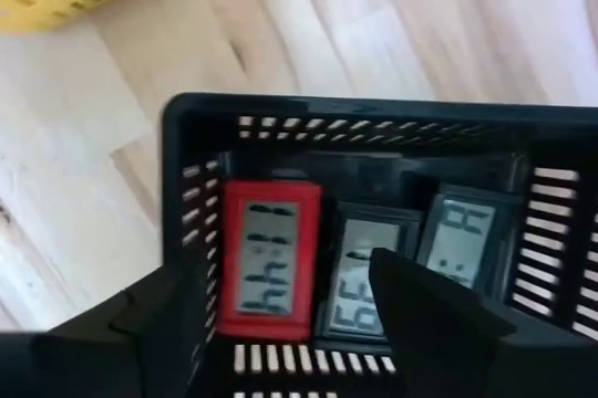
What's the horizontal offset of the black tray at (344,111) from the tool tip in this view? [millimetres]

Right: 13 mm.

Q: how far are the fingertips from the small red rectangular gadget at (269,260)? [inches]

1.2 in.

